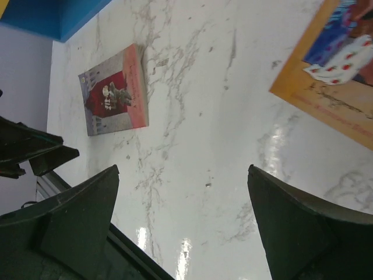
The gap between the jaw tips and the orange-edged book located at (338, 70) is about 151 mm.
